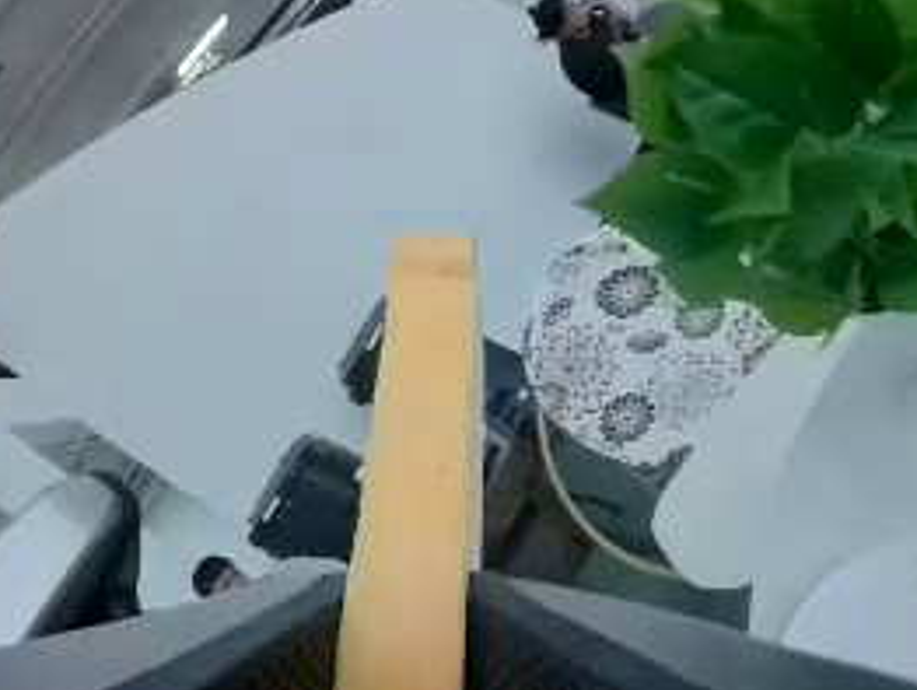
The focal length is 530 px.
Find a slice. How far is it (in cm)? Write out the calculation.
Location: (411, 478)
Edge pixels: (358, 517), (480, 532)
Size in pixels = √((480 − 358)² + (532 − 517)²) = 123 px
True size ≈ 2.5 cm
Depth = focal length × true size ÷ size in pixels = 530 × 2.5 ÷ 123 = 10.8 cm
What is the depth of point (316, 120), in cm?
322.2
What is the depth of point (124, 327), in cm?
294.7
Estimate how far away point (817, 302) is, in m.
0.22
